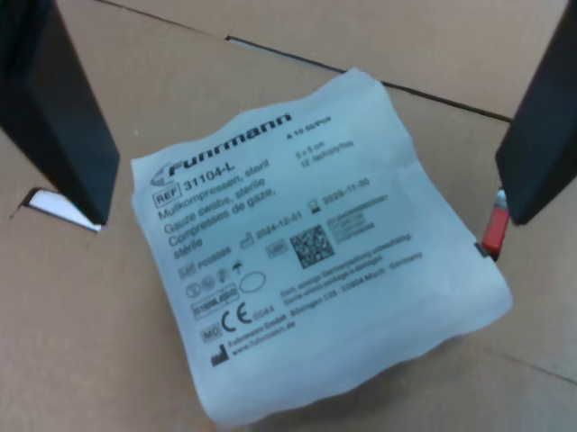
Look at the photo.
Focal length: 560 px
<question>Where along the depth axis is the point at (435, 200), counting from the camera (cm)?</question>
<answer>13 cm, roughly.</answer>
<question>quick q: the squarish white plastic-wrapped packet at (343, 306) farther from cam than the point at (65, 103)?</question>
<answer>yes</answer>
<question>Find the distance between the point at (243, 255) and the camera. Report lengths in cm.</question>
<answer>13 cm or so.</answer>
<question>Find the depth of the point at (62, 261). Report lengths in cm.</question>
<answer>Roughly 16 cm.</answer>
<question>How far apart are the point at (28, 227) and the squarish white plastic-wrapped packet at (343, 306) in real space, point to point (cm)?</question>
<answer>I'd say 10 cm.</answer>
